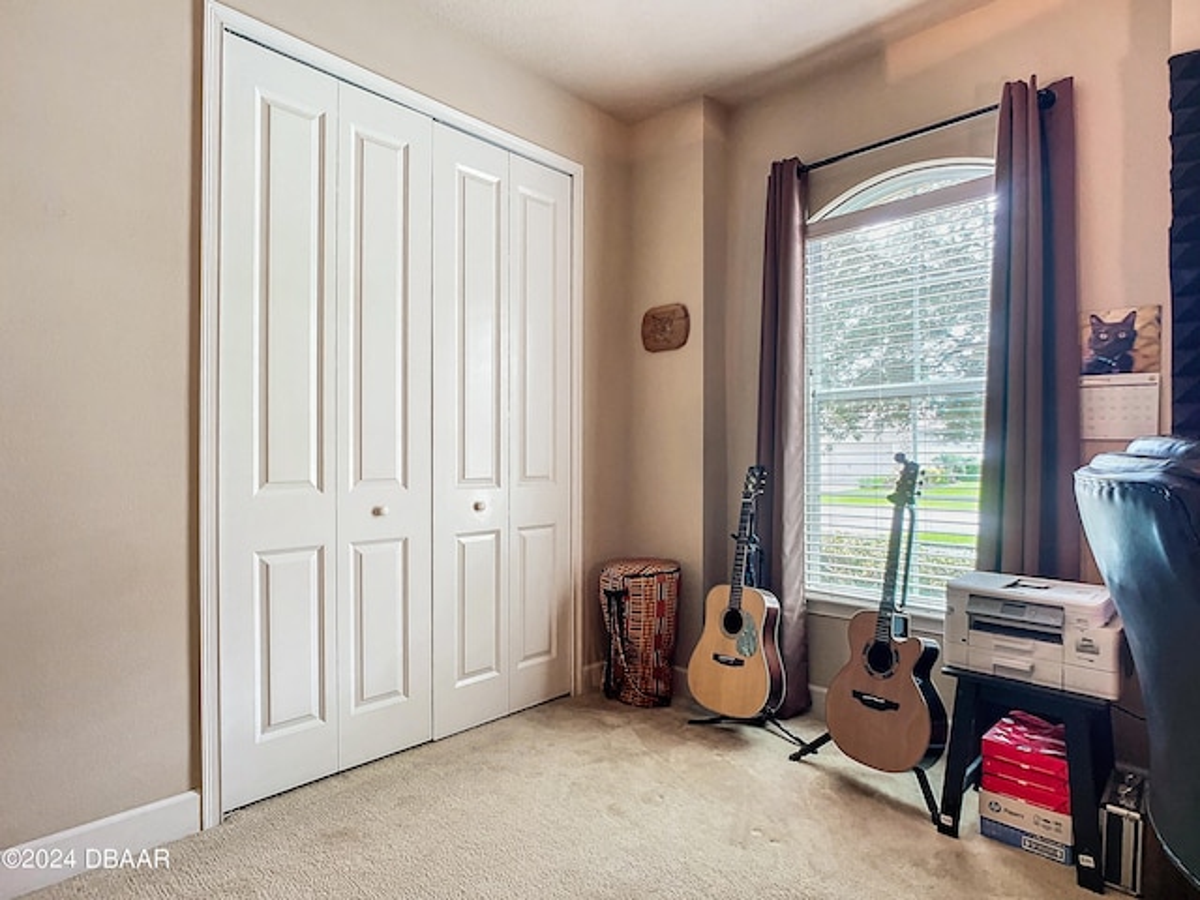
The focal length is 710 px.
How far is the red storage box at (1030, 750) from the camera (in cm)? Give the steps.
Opposite edges: (981, 739), (1066, 756)
True span ≈ 24.0 cm
Span in the image = sqrt((1066 - 981)^2 + (756 - 739)^2) = 87 px
Depth = focal length * true span / span in the image = 710 * 24.0 / 87 = 195.9 cm
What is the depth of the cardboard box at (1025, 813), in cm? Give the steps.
Opposite edges: (978, 802), (1072, 832)
True span ≈ 26.7 cm
Span in the image = sqrt((1072 - 978)^2 + (832 - 802)^2) = 99 px
Depth = focal length * true span / span in the image = 710 * 26.7 / 99 = 191.5 cm
